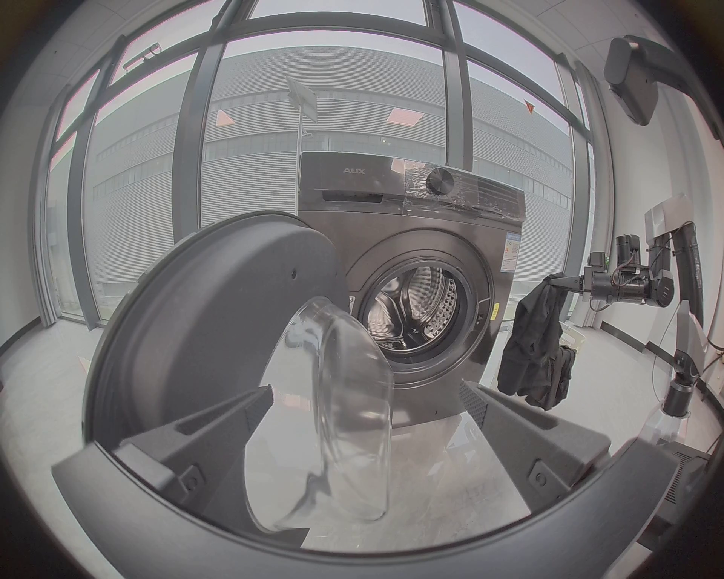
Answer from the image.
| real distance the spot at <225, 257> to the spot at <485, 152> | 151.4 centimeters |
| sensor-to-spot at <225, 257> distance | 8.8 centimeters |
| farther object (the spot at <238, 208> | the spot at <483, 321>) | the spot at <238, 208> |
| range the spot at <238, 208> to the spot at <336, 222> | 87.9 centimeters |
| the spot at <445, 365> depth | 55.9 centimeters |
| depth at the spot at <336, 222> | 38.4 centimeters |
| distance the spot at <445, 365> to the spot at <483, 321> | 17.8 centimeters |
